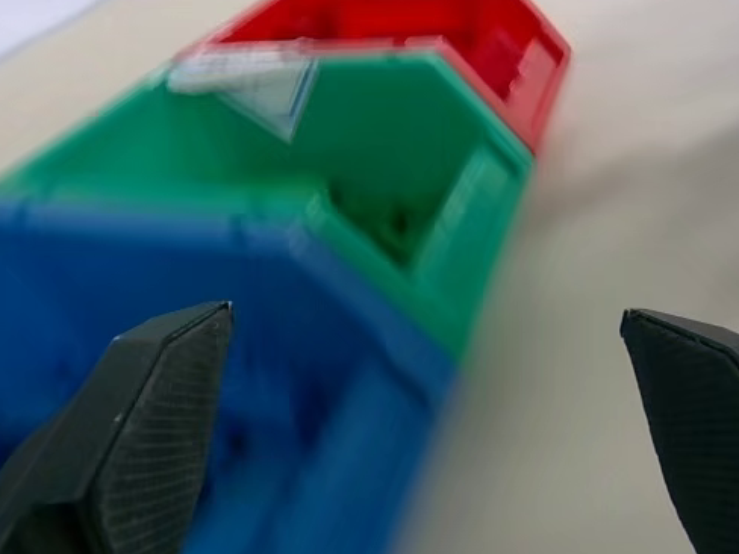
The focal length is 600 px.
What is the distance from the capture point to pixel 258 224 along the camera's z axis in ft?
0.508

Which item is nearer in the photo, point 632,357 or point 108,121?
point 632,357

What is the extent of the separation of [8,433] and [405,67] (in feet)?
0.661

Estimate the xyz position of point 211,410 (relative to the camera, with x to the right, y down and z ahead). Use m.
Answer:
(-0.024, 0.020, 0.091)

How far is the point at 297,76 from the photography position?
26.4 cm

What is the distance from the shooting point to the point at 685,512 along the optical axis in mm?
80

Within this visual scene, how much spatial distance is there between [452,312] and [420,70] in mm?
106

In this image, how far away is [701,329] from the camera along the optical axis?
0.268 ft

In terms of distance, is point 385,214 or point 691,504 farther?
point 385,214

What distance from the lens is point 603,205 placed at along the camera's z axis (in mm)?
277

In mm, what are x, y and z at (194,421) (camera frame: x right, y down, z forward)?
(-24, 20, 83)

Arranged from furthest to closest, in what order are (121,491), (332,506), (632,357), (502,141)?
(502,141) > (332,506) > (632,357) > (121,491)

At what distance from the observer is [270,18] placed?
36.8 centimetres

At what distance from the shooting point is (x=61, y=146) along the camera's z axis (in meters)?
0.239

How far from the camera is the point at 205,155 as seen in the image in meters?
0.295

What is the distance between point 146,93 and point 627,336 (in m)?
0.244

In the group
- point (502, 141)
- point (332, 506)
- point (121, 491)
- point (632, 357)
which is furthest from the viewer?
point (502, 141)

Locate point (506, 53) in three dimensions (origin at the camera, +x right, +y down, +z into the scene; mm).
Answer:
(77, -126, 335)

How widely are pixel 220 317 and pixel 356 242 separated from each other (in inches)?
2.67

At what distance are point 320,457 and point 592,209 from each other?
0.625 ft

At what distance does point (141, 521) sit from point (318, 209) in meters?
0.101

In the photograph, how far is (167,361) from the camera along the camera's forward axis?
73 mm

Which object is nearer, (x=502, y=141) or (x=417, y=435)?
(x=417, y=435)
